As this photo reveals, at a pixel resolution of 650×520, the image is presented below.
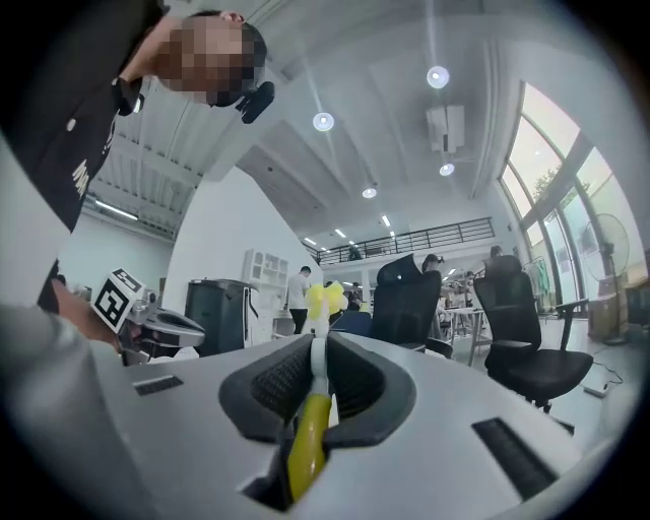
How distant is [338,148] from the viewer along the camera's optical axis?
12.890 feet

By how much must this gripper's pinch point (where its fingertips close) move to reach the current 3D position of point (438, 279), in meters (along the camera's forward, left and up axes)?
(0.547, -0.574, -0.058)

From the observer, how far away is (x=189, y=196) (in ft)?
6.836

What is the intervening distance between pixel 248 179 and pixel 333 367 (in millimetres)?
3801

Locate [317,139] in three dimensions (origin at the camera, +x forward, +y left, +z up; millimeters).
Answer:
(3669, 174, 3289)

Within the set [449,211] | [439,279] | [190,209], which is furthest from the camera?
[449,211]

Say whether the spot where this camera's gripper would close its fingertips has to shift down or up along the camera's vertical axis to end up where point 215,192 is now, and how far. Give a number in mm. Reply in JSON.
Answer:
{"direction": "up", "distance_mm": 905}

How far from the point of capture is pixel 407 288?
80.4 centimetres

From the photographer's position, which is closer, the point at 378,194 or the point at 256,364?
the point at 256,364

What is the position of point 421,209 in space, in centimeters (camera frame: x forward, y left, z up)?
(464.9, -339.4, 164.8)

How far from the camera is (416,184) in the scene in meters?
4.699

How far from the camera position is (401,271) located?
88.2cm

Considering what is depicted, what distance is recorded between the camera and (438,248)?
420.8 cm

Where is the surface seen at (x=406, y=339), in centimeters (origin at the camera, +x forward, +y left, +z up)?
(68.6, -43.2, -42.9)

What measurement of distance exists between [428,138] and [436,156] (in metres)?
0.734

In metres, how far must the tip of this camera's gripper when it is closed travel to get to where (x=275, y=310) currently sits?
2.967

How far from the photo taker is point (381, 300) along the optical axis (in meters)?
0.966

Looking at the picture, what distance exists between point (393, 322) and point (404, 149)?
193.54 inches

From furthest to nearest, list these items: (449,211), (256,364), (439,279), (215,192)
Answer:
1. (449,211)
2. (215,192)
3. (439,279)
4. (256,364)

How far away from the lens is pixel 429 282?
68.9cm

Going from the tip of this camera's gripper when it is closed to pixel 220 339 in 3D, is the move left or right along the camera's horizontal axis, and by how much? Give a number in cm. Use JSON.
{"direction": "left", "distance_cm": 89.9}

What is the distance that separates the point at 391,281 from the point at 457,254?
15.493ft

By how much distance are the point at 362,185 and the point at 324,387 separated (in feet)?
19.635

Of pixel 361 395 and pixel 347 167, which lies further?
pixel 347 167

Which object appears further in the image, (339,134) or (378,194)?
(378,194)

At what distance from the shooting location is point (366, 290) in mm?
5315

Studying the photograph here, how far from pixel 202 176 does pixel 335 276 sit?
5328mm
